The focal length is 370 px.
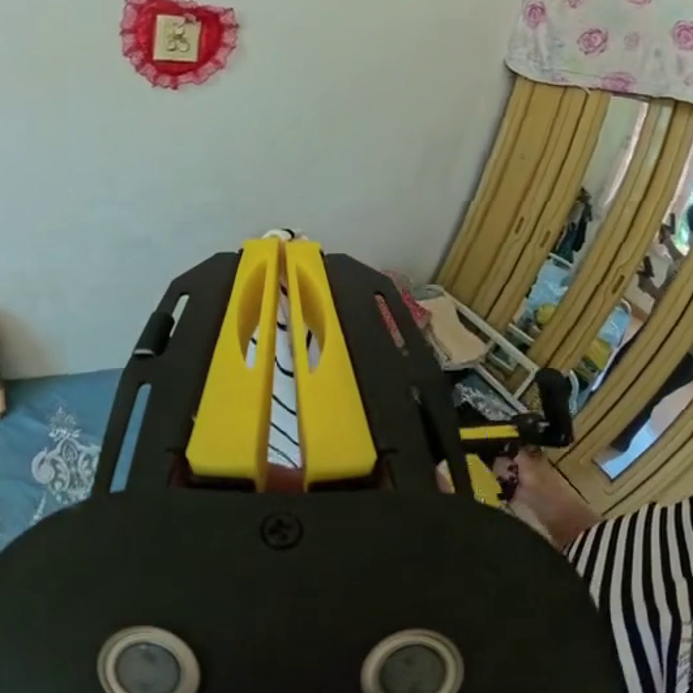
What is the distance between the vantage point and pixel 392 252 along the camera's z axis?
1914mm

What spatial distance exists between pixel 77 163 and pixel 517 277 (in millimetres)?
2038

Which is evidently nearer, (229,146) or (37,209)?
(37,209)

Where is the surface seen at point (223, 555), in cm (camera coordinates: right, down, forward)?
(-1.7, 3.4, 5.2)

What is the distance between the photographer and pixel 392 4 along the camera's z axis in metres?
0.959

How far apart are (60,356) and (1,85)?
101.7 centimetres

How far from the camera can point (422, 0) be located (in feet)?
3.283

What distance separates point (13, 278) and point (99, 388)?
1.872 feet

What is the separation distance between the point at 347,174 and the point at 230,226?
539 mm

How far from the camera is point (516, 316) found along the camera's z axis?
6.463 feet

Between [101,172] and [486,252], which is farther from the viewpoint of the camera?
[486,252]

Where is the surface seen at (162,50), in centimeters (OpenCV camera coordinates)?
(-49.7, -80.4, 69.6)

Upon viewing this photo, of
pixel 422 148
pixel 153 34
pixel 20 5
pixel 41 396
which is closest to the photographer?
pixel 20 5

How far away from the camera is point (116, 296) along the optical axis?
45.29 inches

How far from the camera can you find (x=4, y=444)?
0.936 m

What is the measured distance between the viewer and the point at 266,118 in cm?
103.3

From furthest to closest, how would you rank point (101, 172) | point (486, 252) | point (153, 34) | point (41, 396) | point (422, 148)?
point (486, 252) → point (422, 148) → point (41, 396) → point (101, 172) → point (153, 34)

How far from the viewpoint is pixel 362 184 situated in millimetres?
1470

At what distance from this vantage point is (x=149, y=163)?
0.912 m

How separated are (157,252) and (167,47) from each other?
2.266ft

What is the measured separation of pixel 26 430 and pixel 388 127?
187.4 cm

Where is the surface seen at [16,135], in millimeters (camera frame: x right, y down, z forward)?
(-887, -520, 599)

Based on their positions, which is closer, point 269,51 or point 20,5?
point 20,5
